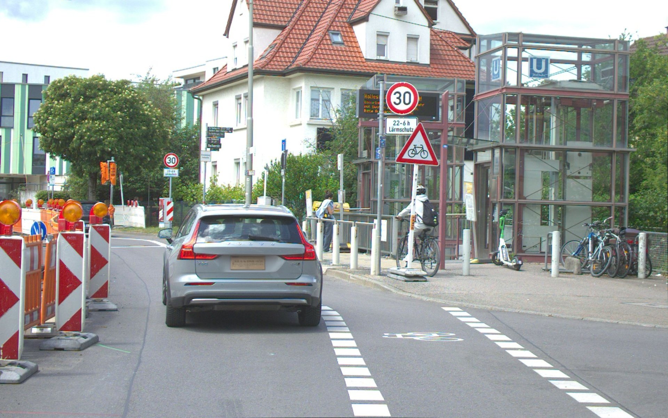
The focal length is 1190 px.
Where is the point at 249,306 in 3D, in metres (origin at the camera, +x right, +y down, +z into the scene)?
(-0.90, 1.10, 13.09)

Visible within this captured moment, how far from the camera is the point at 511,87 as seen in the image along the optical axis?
83.7 ft

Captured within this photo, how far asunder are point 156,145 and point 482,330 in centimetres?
4364

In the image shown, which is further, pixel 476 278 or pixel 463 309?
pixel 476 278

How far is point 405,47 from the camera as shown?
5662 cm

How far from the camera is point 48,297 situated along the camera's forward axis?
1297 cm

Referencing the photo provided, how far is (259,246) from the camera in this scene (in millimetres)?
13239

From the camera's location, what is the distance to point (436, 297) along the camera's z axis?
61.1 ft

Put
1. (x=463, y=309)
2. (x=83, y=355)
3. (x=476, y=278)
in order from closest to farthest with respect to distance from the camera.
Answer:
1. (x=83, y=355)
2. (x=463, y=309)
3. (x=476, y=278)

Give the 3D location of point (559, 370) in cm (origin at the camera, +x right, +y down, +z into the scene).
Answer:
(217, 156, 1134)

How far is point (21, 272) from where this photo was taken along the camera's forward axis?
9.93 m

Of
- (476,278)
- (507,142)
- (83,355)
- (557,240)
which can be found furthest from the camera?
(507,142)

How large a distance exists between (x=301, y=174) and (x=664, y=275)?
21.7 metres

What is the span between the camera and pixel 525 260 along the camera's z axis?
77.1 feet

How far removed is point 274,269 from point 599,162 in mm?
14620

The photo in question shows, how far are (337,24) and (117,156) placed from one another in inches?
475

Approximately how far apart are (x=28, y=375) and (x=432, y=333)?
565 cm

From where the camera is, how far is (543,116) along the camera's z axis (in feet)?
90.3

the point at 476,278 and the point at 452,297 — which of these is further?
the point at 476,278

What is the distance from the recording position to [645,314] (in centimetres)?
1713

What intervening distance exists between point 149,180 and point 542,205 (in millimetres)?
42481

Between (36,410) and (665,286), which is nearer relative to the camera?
(36,410)

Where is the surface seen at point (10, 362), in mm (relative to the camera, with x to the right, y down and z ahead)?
(-2682, 1303, 9956)
